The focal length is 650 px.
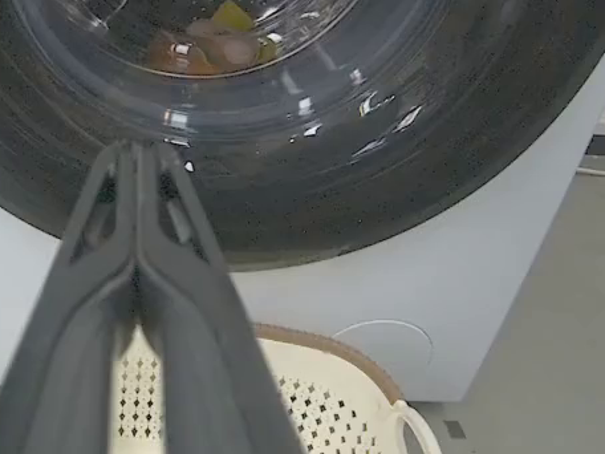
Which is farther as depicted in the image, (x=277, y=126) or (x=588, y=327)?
(x=588, y=327)

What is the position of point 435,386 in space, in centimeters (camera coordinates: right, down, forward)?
(12.5, 15.4, 71.6)

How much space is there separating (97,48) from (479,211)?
0.335 metres

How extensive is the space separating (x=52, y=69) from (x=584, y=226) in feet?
2.912

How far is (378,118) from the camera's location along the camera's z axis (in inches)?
18.71

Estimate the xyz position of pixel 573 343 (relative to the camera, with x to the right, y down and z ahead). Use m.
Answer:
(0.314, 0.133, 0.889)

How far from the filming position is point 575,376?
0.848m

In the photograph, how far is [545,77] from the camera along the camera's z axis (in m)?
0.452

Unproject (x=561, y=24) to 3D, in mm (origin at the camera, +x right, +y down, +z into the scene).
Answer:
(160, -127, 434)

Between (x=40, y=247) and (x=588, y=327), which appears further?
(x=588, y=327)

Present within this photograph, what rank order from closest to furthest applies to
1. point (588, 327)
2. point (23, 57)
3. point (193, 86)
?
point (23, 57) < point (193, 86) < point (588, 327)

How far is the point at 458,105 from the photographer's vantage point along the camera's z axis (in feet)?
1.518

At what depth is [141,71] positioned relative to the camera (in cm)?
47.5

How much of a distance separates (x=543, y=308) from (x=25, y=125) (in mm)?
721

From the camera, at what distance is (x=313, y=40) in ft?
1.605

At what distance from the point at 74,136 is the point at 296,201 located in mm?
165

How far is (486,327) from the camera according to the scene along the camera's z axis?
0.669 meters

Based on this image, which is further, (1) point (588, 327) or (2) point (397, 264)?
(1) point (588, 327)

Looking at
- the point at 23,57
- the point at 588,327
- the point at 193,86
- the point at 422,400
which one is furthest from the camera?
the point at 588,327

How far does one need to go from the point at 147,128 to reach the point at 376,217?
0.177m

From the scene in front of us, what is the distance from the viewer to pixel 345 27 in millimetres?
487

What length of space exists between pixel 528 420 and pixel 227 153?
1.602 feet

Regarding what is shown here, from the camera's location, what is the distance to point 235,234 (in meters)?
0.478
